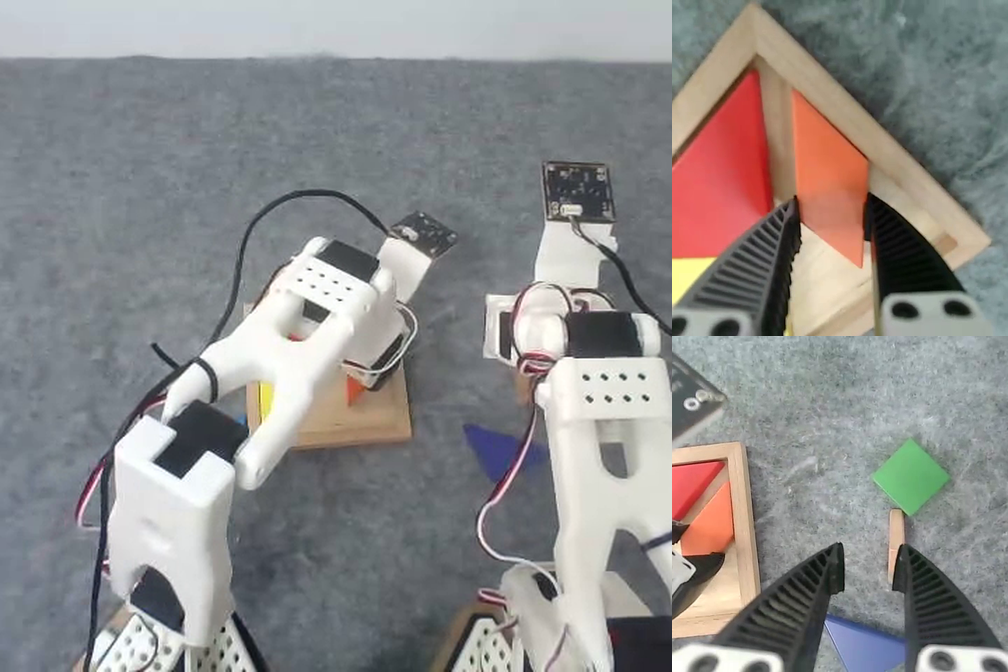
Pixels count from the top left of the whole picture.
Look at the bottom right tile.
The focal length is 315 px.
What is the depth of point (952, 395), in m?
0.207
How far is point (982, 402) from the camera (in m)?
0.206
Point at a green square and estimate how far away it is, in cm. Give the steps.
Location: (912, 476)
Edges: (890, 457), (930, 497)
Size in the image = sqrt((930 - 890)^2 + (497 - 457)^2) = 57 px
Physical size ≈ 3.6 cm
Depth = focal length * physical size / size in the image = 315 * 3.6 / 57 = 19.9 cm
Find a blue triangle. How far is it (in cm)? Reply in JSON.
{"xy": [866, 644], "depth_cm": 19.6}
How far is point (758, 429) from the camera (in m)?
0.213
